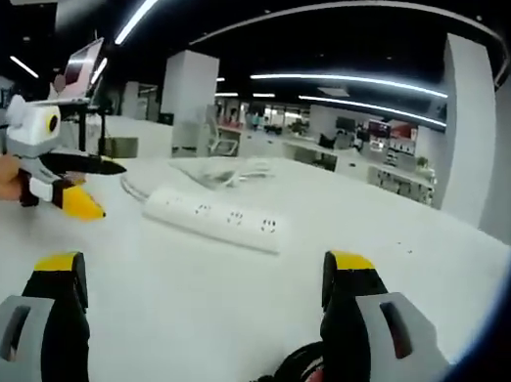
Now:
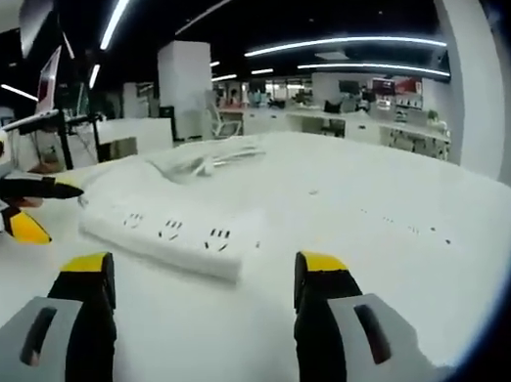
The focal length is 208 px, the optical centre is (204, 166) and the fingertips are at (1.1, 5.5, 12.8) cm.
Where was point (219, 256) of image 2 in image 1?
[270, 237]
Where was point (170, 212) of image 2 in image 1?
[228, 208]
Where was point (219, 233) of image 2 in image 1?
[269, 222]
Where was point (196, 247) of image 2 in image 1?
[255, 229]
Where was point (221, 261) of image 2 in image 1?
[270, 242]
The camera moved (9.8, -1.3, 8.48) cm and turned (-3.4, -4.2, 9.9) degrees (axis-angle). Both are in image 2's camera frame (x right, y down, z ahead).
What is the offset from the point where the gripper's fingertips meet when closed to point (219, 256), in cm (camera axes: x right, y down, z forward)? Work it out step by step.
Match in image 1: (270, 237)
Lens distortion: too large to triangulate
Depth ≈ 14.1 cm
Right of the camera ≈ 1.1 cm
Down from the camera ≈ 6.6 cm
Offset = (right, down, depth) - fingertips = (1.1, 6.6, 14.1) - (1.1, 5.5, 12.8) = (0.0, 1.1, 1.3) cm
Between the fingers? maybe
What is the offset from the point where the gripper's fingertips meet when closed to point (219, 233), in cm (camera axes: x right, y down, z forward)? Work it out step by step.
Match in image 1: (269, 222)
Lens distortion: too large to triangulate
Depth ≈ 16.2 cm
Right of the camera ≈ 1.2 cm
Down from the camera ≈ 5.4 cm
Offset = (right, down, depth) - fingertips = (1.2, 5.4, 16.2) - (1.1, 5.5, 12.8) = (0.1, -0.1, 3.4) cm
Between the fingers? no
